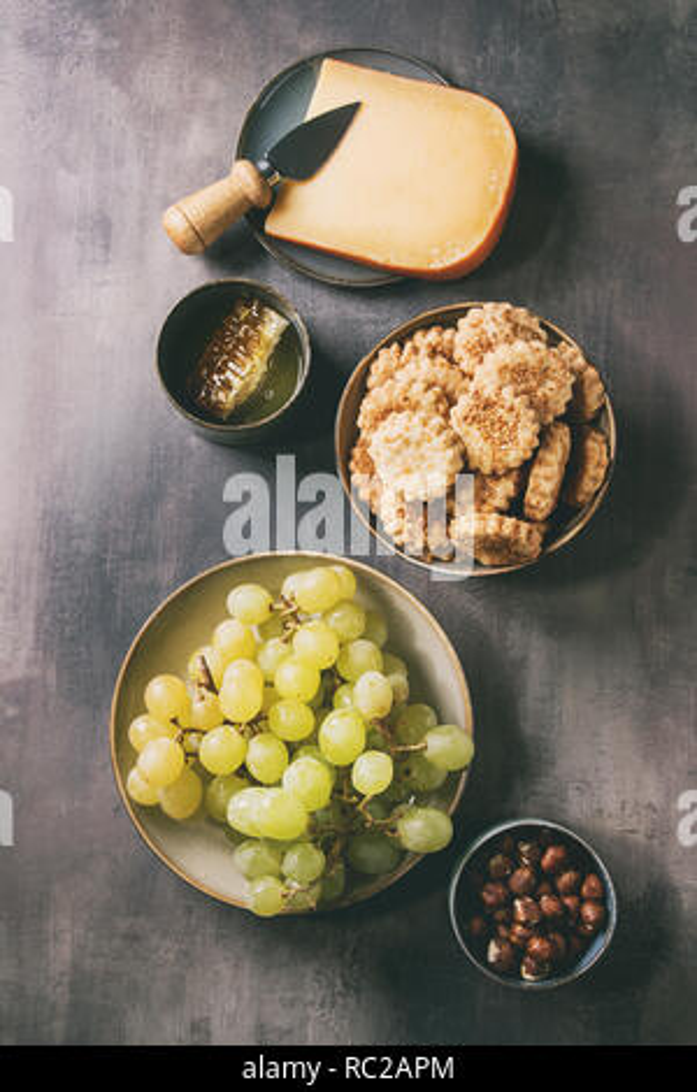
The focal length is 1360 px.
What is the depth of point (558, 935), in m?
0.780
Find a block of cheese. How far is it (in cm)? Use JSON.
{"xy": [405, 177], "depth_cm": 85.2}
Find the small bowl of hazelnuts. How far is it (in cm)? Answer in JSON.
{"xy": [533, 904], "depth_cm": 77.9}
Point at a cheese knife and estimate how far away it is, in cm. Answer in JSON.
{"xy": [256, 180], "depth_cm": 84.7}
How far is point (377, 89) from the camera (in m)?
0.856
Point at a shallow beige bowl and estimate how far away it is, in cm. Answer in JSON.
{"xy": [193, 628], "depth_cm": 81.8}
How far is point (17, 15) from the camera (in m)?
0.904
